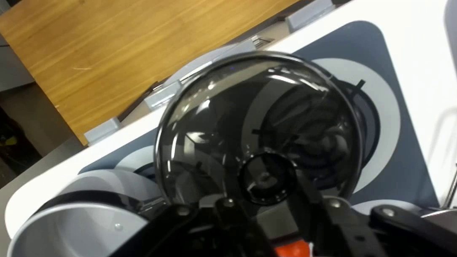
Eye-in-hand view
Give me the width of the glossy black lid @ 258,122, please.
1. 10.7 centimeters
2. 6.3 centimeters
1
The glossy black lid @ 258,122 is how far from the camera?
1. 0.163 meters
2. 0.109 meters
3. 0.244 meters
1
